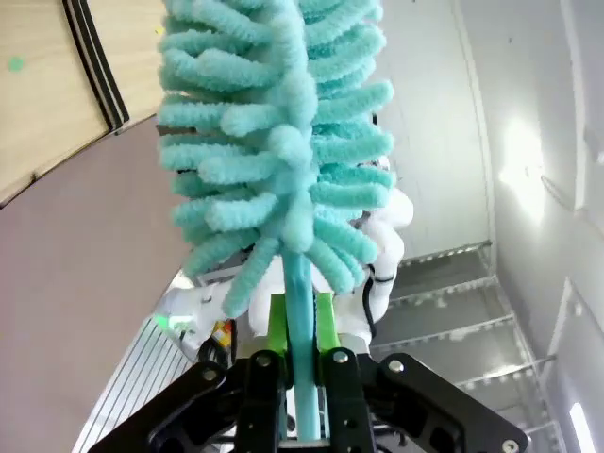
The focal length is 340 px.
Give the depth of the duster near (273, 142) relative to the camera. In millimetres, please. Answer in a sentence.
From where the picture was taken, the duster near (273, 142) is about 94 millimetres away.
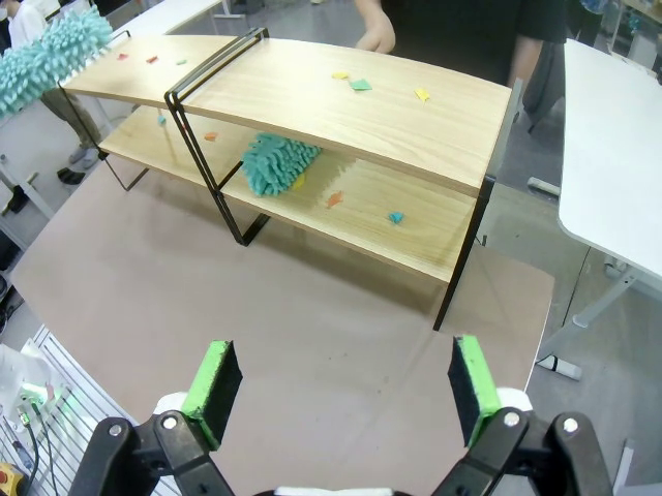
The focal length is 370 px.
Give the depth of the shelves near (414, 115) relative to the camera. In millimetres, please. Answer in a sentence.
From where the picture was taken, the shelves near (414, 115) is about 386 millimetres away.
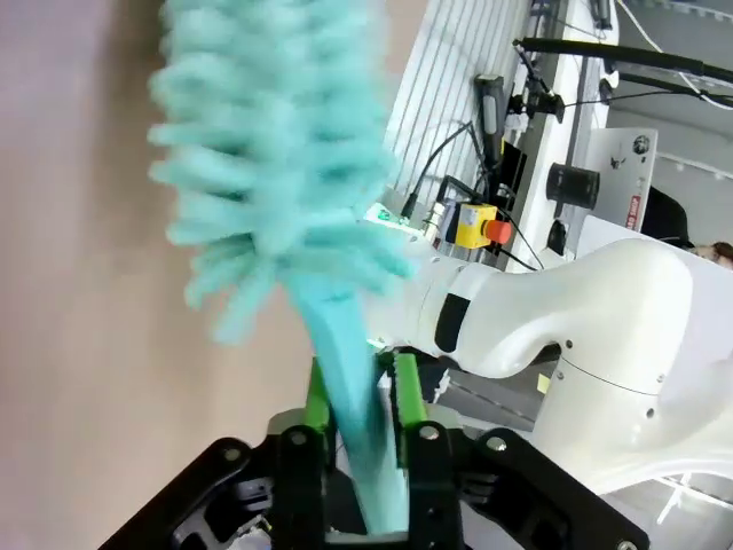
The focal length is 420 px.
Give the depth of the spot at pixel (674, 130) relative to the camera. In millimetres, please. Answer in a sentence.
From where the picture was taken, the spot at pixel (674, 130) is about 1950 millimetres away.
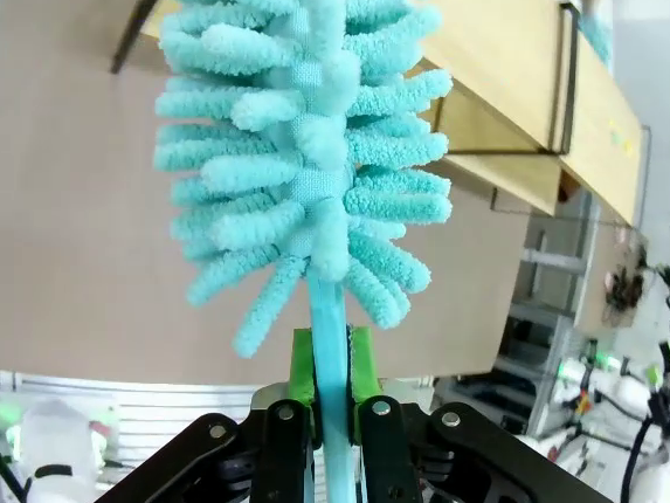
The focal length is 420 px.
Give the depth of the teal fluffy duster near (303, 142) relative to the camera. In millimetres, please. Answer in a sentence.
From where the picture was taken, the teal fluffy duster near (303, 142) is about 93 millimetres away.
